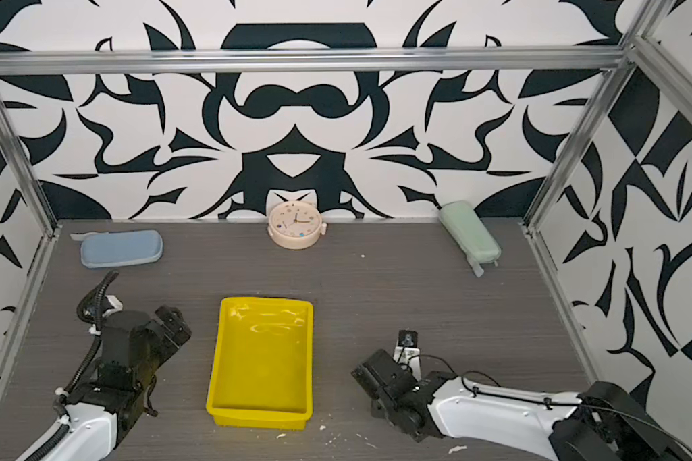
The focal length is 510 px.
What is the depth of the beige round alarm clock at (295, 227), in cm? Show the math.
Edge pixels: (276, 208), (314, 246)
True size ≈ 13.0 cm
Size in the image = √((314 − 276)² + (246 − 208)²) = 54 px
Depth = focal length × true size / size in the image = 510 × 13.0 / 54 = 122.8 cm
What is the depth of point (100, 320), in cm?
66.3
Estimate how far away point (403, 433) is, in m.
0.71
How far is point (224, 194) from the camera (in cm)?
123.0
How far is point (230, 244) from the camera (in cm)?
119.0
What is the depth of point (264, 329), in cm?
105.3
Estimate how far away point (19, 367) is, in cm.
100.4
